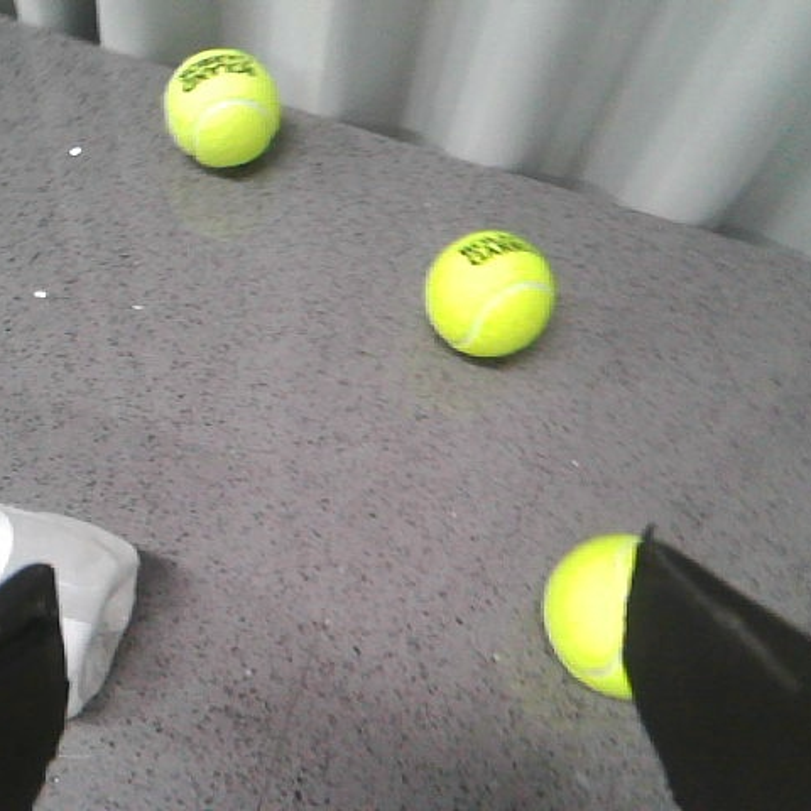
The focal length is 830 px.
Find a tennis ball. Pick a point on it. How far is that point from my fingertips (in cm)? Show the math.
Where the fingertips would meet: pixel (350, 614), depth ≈ 11.7 cm
Tennis ball: pixel (220, 100), depth ≈ 47.8 cm
Forward = object depth - fingertip depth = 47.8 - 11.7 = 36.1 cm
Right of the fingertips ≈ -6.5 cm
Down from the fingertips ≈ -19.5 cm
Total distance = sqrt(forward^2 + right^2 + down^2) = sqrt(36.1^2 + (-6.5)^2 + (-19.5)^2) = 41.5 cm
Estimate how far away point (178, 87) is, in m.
0.487
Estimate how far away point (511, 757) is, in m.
0.352
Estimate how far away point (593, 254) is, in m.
0.526
